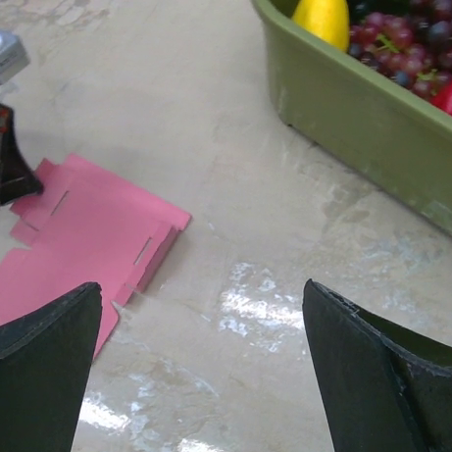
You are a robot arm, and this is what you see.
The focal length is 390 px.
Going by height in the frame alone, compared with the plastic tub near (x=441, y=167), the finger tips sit lower.
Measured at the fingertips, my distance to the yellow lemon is 30 cm.
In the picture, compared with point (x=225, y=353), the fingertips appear higher.
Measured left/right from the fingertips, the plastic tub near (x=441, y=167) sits 18 cm right.
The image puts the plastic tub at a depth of 29 cm.
